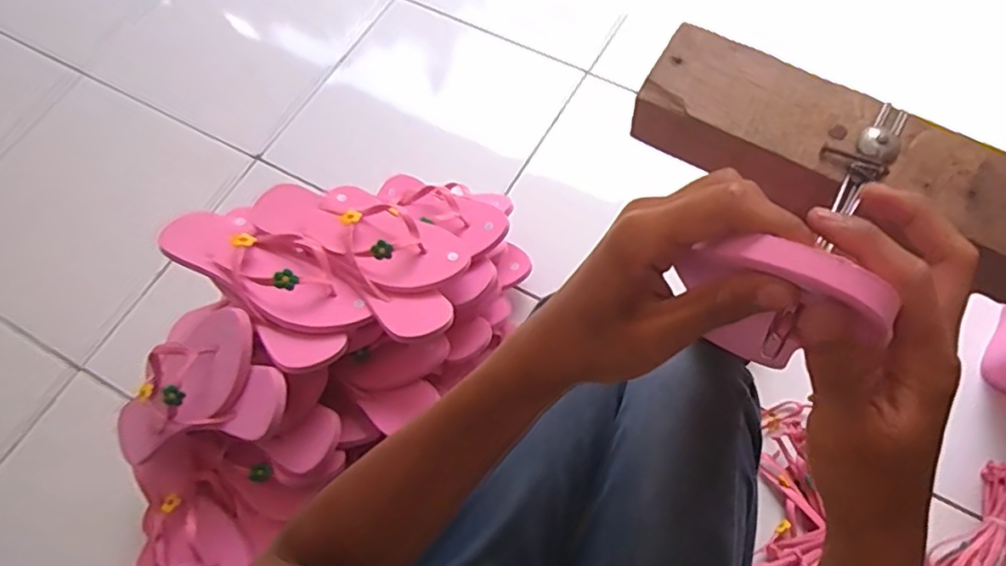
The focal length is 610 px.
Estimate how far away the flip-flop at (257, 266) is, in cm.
66.8
